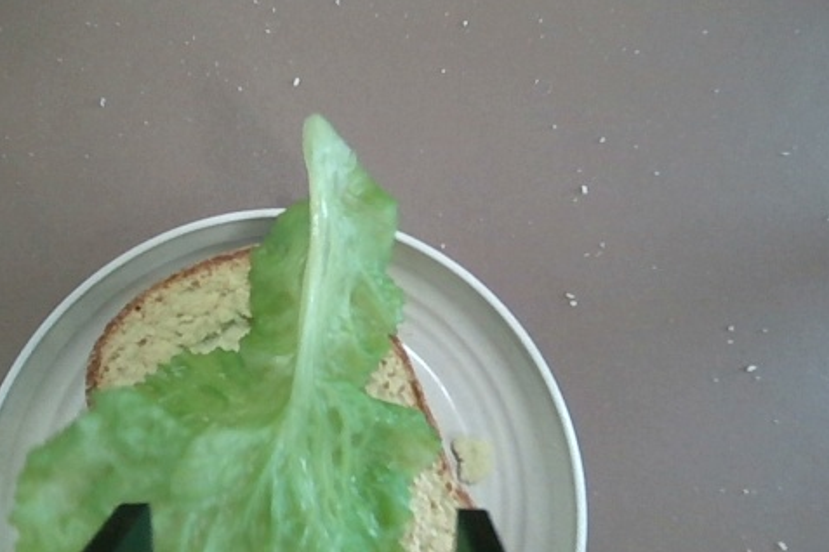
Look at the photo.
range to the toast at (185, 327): 9.0 inches
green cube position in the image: not in view
